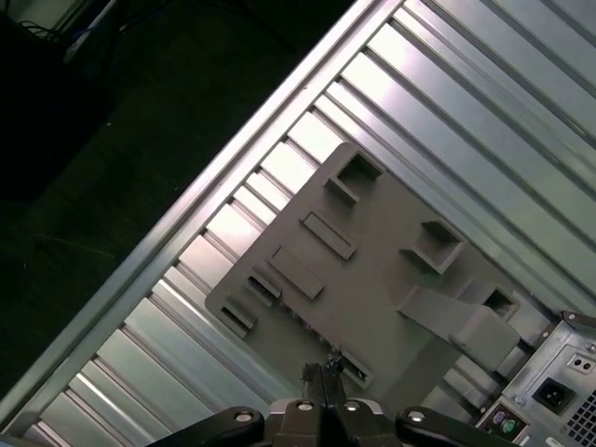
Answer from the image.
Tell me the distance between the surface at 589,229 and the grey fixture tray seen at 372,270. (Unit: cm) Tell me briefly.
Answer:
Roughly 22.0 centimetres.
Where along the depth axis is the surface at 392,402, counting from the camera (cm)? Tell me briefly.
Answer:
It's 34.5 centimetres away.
Which is nearer to us in this shot, the surface at 519,424 or the surface at 589,229? Tell me briefly.
Answer:
The closer one is the surface at 519,424.
Please identify which of the surface at 173,120 and the surface at 428,155 is nearest the camera. Tell me briefly.
Answer:
That's the surface at 428,155.
